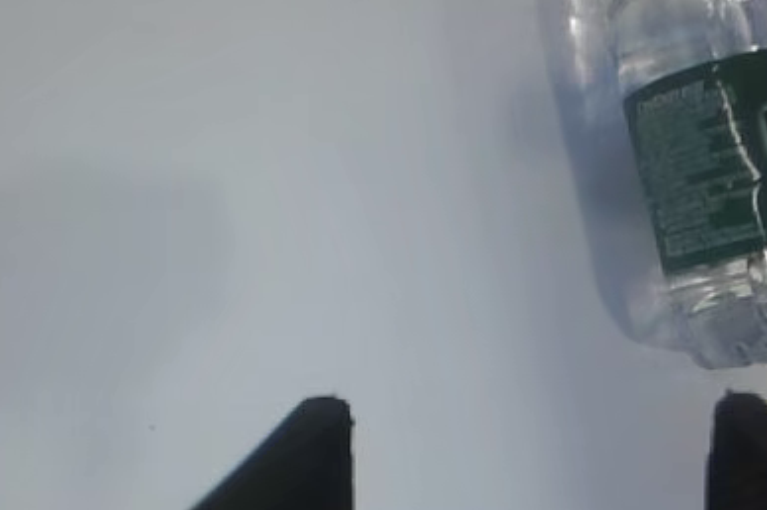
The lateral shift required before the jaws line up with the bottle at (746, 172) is 5.9 cm right.
